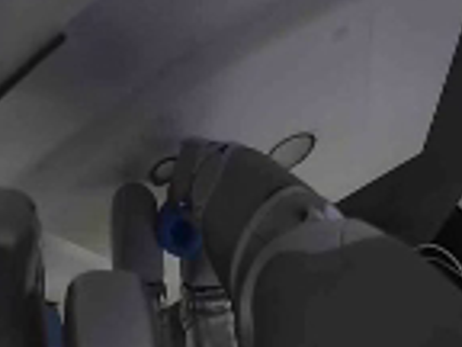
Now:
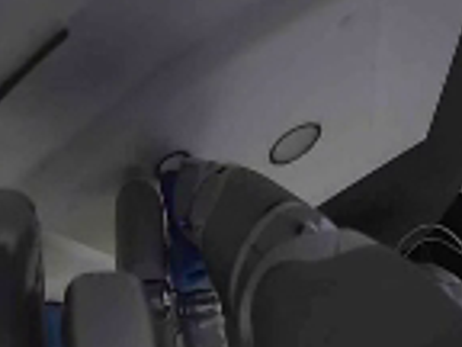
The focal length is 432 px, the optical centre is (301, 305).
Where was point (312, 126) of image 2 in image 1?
[307, 136]
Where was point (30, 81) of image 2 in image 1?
[29, 83]
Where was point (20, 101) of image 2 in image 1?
[19, 102]
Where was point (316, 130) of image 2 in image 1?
[310, 140]
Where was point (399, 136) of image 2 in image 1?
[395, 148]
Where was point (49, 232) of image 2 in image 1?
[47, 233]
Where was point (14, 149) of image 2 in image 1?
[12, 149]
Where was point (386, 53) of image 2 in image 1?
[381, 65]
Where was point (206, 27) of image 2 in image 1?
[202, 35]
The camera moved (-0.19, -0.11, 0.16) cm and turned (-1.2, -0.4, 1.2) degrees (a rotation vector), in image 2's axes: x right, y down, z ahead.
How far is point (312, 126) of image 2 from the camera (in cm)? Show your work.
Match in image 1: (307, 136)
Lens distortion: too large to triangulate
Depth by eye: about 15.8 cm
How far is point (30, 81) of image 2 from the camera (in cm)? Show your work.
Match in image 1: (29, 83)
Lens distortion: too large to triangulate
Depth by eye: about 7.9 cm
